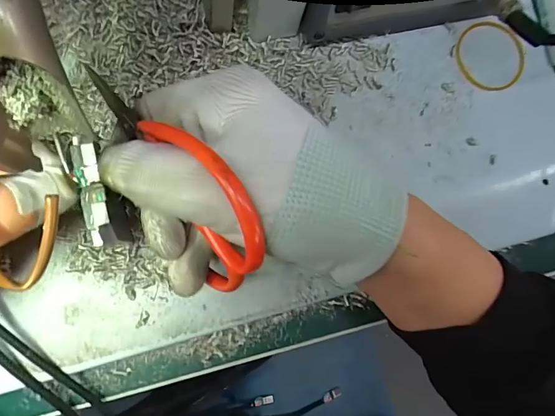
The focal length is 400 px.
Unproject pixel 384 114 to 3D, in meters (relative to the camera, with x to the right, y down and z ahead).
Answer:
(0.064, -0.056, 0.238)

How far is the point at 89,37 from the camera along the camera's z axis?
0.218m

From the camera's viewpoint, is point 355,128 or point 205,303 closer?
point 205,303

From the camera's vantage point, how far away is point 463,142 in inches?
9.50

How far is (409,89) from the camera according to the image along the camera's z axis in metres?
0.242

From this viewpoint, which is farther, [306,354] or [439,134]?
[306,354]

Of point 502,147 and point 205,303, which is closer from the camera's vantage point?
point 205,303

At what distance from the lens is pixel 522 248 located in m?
0.254

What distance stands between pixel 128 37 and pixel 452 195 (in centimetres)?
20.4

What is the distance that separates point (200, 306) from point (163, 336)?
0.077 ft

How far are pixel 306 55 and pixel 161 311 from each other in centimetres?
16.6

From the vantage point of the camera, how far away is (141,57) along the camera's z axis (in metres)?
0.216

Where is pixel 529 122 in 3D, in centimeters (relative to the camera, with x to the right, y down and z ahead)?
(15.7, -5.3, 24.7)

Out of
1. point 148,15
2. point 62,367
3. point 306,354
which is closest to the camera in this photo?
point 62,367

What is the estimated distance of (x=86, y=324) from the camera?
202mm

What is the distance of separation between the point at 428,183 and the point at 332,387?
0.889 feet

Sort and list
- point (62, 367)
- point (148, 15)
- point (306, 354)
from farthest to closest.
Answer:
point (306, 354)
point (148, 15)
point (62, 367)

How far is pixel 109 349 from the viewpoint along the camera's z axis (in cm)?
20.2

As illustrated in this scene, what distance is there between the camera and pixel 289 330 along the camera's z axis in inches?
9.01

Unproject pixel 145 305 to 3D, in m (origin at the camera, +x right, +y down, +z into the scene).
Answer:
(-0.069, 0.051, 0.207)

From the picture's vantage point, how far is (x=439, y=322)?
176mm

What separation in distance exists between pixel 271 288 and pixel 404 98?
138 millimetres

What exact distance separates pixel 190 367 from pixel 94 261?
3.06 inches
